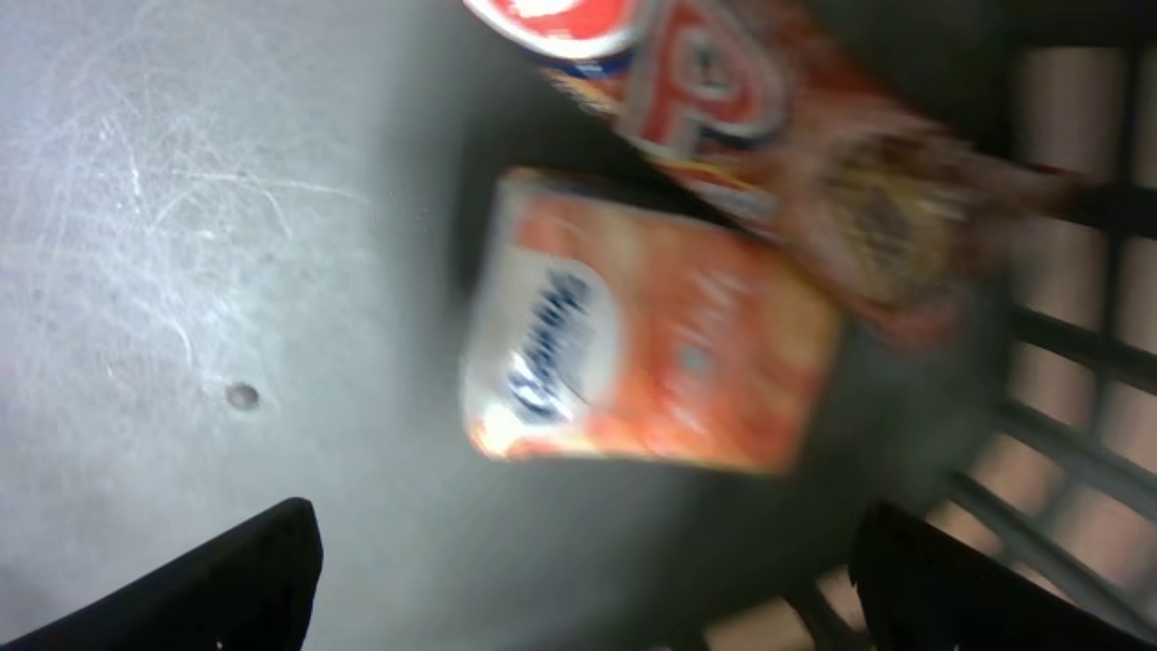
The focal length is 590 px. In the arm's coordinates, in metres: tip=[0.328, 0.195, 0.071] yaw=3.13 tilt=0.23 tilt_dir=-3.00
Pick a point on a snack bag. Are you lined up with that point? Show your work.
Snack bag: at (653, 342)
Going straight down, the gripper lands at: (551, 449)
Offset right in the picture ≈ 0.021 m
Offset up in the picture ≈ 0.020 m
Picture right, in the arm's axes = (cos(yaw), sin(yaw)) = (cos(3.13), sin(3.13)) = (-1.000, 0.012)
Picture up, in the arm's axes = (-sin(yaw), cos(yaw)) = (-0.012, -1.000)
Move = offset right × picture right + offset up × picture up = 0.021 × (-1.000, 0.012) + 0.020 × (-0.012, -1.000) = (-0.021, -0.020) m
Goal = tip + move = (0.328, 0.195) + (-0.021, -0.020) = (0.307, 0.175) m
Distance to move = √((-0.021)² + (-0.020)²) = 0.029 m
Lined up (within 0.02 m)? 0.029 ≥ 0.02, so no
